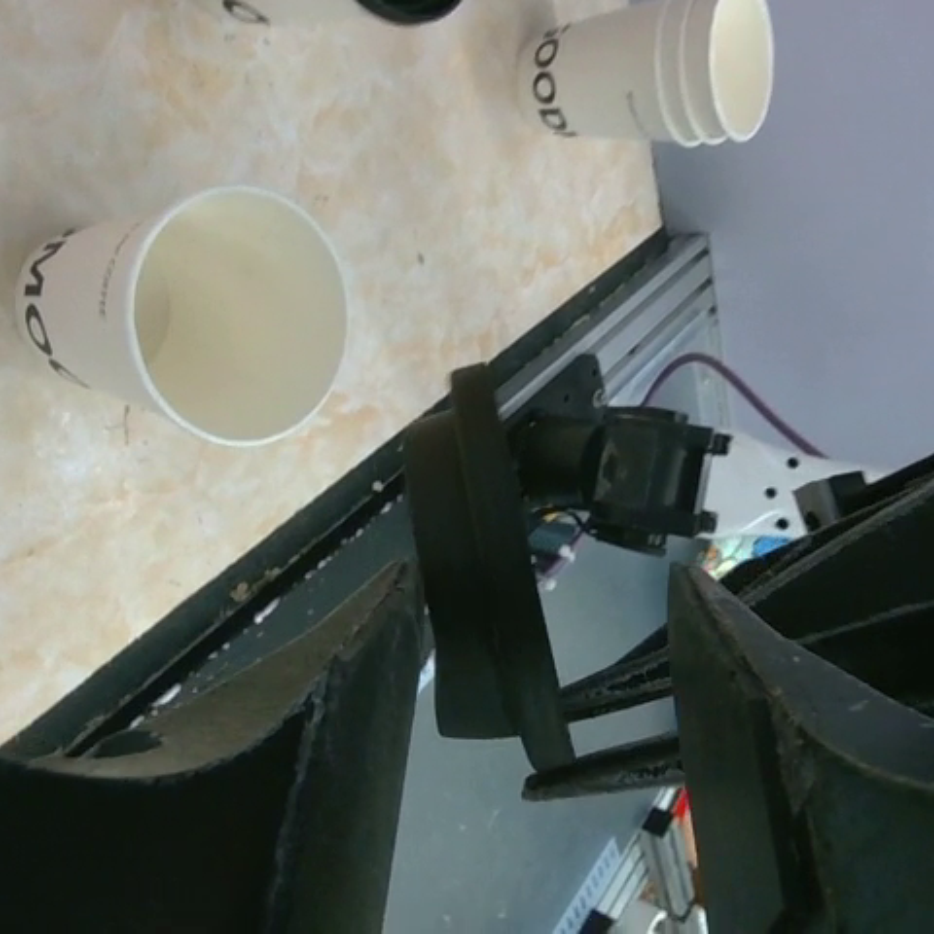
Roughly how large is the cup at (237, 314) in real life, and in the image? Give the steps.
Actual span ≈ 11.1 cm
Edges: (55, 237), (341, 359)
Apparent span = √((341 − 55)² + (359 − 237)²) = 311 px
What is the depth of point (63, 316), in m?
0.288
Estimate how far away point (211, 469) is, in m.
0.407
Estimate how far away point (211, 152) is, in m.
0.381
